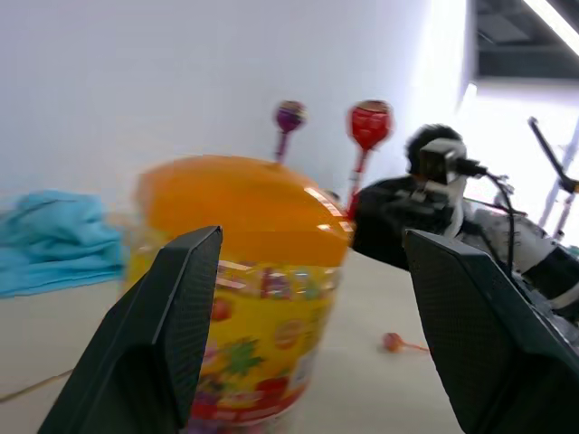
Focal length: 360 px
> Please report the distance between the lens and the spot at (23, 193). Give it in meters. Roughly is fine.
The spot at (23, 193) sits about 0.54 meters away.
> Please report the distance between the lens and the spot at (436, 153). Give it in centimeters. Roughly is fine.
Its depth is about 36 centimeters.
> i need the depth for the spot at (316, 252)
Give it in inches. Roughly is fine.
Roughly 7 inches from the viewpoint.
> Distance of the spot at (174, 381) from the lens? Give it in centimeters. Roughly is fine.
Somewhere near 6 centimeters.
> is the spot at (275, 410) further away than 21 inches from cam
nope
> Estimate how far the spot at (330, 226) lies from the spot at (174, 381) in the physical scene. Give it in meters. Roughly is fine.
Around 0.13 meters.
